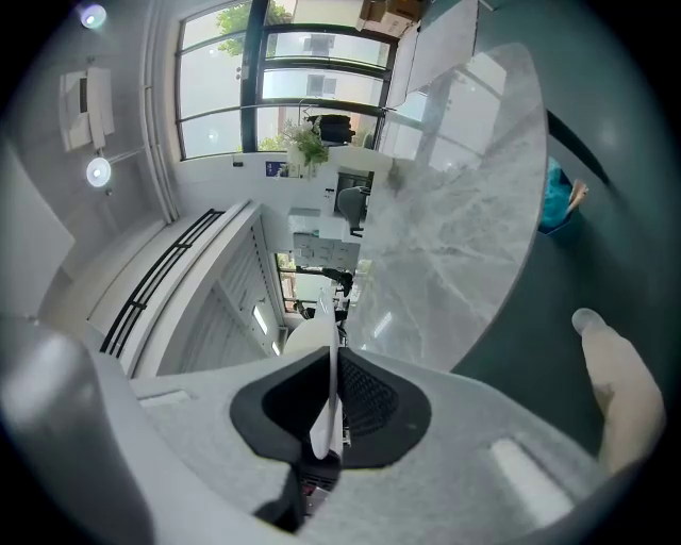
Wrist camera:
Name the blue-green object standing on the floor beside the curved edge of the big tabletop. It is a waste bin with a liner.
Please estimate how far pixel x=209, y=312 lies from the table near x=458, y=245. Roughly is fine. Around 303 cm.
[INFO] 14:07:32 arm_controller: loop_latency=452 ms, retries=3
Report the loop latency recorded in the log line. The recorded loop latency is 452 ms.
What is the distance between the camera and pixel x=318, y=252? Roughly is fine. 373 cm or so.
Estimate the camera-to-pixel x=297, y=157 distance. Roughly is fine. About 42 cm from the camera.
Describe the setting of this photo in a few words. A bright indoor office or workspace
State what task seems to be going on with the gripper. The gripper seems to be holding a thin, flat white object, though what it is being used for isn't clear.
